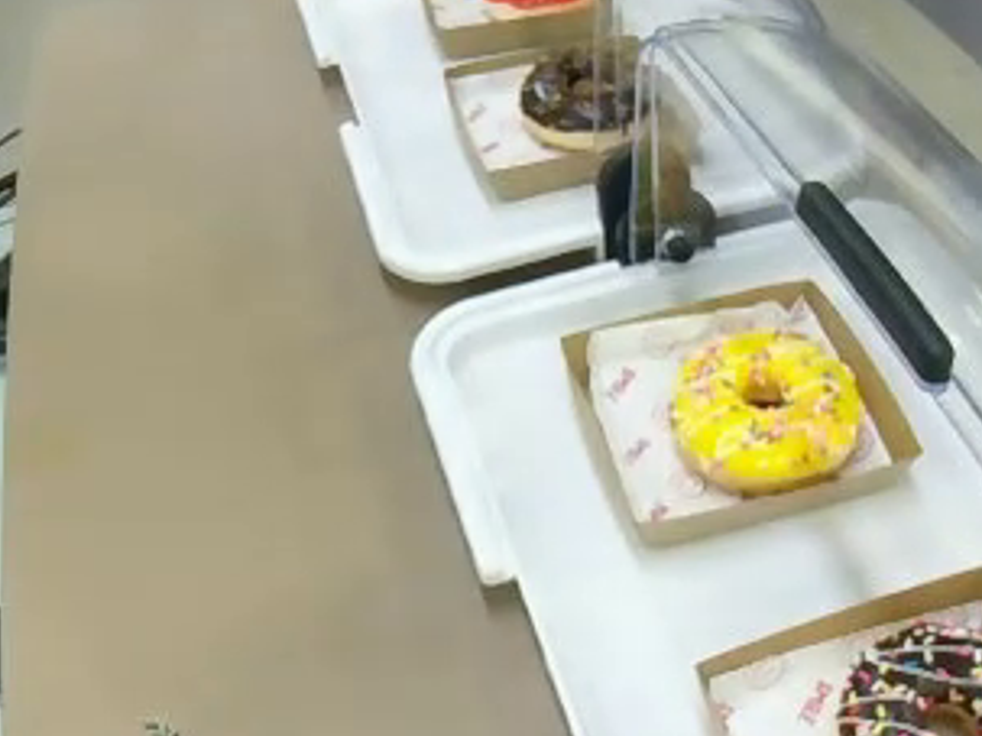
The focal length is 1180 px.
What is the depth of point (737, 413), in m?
0.54
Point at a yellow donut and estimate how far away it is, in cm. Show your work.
Pixel: (763, 400)
Edges: (672, 413), (860, 413)
Apparent size = 860 - 672 = 188 px
Real size ≈ 9.1 cm
Depth = focal length · real size / apparent size = 1180 · 9.1 / 188 = 57.1 cm
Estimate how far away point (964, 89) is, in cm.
228.3
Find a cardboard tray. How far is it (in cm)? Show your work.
Pixel: (879, 400)
Edges: (591, 449), (876, 372)
Apparent size = √((876 - 591)² + (449 - 372)²) = 295 px
Real size ≈ 15.0 cm
Depth = focal length · real size / apparent size = 1180 · 15.0 / 295 = 60.0 cm
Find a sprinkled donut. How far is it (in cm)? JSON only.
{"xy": [951, 695], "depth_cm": 43.2}
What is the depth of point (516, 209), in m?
0.71
